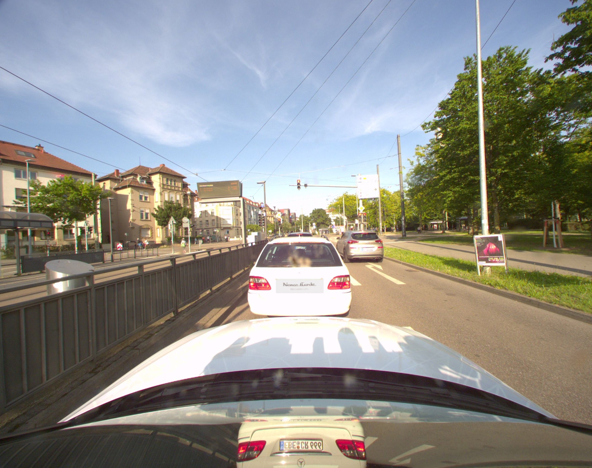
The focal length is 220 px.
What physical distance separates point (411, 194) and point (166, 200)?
48.3 m

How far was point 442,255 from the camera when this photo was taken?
10940 millimetres

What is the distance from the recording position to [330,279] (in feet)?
11.3

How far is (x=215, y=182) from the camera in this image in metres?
8.55

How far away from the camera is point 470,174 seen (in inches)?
570

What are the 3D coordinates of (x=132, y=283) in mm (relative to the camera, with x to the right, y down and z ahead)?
(-2098, 632, 2777)

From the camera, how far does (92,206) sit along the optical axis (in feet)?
96.9

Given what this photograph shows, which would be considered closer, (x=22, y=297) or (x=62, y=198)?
(x=22, y=297)

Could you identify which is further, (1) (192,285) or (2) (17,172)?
(2) (17,172)

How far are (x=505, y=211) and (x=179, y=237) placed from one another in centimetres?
5517

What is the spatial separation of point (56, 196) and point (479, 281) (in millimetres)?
42037

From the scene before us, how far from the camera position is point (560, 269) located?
6.32 metres

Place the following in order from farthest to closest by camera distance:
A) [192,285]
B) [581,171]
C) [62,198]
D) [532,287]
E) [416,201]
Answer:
[62,198], [416,201], [581,171], [532,287], [192,285]

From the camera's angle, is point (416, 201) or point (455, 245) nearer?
point (455, 245)

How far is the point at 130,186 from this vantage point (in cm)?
4387

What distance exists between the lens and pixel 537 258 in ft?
27.3

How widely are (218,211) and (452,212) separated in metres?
69.6

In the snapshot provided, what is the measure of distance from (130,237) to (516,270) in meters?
54.9

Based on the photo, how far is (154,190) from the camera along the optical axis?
47.5m

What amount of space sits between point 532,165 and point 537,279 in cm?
1085

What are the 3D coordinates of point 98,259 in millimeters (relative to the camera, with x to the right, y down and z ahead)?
(-13722, 1793, 15080)

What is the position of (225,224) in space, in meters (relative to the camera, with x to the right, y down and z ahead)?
(-25.20, -2.56, 74.49)

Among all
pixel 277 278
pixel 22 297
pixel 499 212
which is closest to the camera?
pixel 277 278
